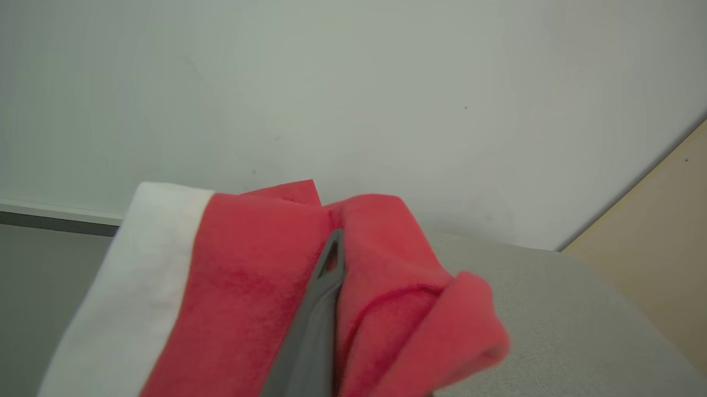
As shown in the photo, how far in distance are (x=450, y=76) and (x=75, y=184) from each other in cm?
74.3

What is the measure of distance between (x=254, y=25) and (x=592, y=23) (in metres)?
0.61

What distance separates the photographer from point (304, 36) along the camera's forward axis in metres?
0.42

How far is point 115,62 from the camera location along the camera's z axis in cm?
39.7

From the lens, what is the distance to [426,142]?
577 millimetres

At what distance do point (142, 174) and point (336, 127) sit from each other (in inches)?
15.13

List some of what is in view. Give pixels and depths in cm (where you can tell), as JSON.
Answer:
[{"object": "shorts", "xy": [243, 286]}, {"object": "pale wall", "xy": [353, 83], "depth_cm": 47.9}, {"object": "seat", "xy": [552, 309]}]

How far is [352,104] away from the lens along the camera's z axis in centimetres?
50.2

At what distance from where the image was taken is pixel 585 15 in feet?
1.53

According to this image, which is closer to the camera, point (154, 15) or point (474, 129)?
point (154, 15)

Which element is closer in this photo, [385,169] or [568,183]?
[385,169]

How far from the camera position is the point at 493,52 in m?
0.48

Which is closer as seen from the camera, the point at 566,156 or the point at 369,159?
the point at 369,159

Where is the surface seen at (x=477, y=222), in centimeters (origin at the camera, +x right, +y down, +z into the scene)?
(35.3, 0.7, 76.3)

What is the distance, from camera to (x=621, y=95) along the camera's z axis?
58.2 cm

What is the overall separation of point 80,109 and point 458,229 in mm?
846

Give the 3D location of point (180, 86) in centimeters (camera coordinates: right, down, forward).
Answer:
(-28.2, -21.9, 43.5)

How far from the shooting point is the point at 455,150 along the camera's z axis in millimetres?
600
